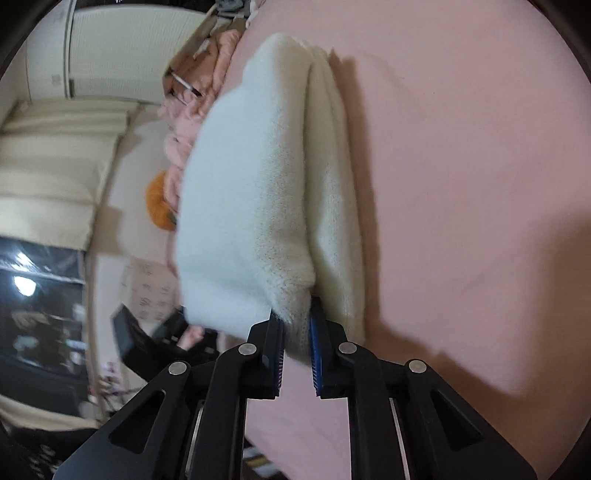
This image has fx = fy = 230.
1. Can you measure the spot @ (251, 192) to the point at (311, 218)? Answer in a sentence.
The estimated distance from the point at (311, 218) to the spot @ (251, 192) is 3.5 cm.
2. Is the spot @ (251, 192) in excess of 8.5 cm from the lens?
yes
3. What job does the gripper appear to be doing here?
It seems to be folding or handling a piece of cloth on a flat surface.
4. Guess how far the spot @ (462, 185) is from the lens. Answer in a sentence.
The picture puts the spot @ (462, 185) at a depth of 7.3 cm.
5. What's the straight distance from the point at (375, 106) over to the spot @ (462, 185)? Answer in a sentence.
The straight-line distance between the point at (375, 106) and the spot @ (462, 185) is 7.9 cm.
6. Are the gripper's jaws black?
Yes, the gripper's jaws are black.
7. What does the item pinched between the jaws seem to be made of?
Soft, fluffy fabric
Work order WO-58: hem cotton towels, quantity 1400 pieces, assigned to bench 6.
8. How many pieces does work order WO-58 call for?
Work order WO-58 calls for 1400 pieces.
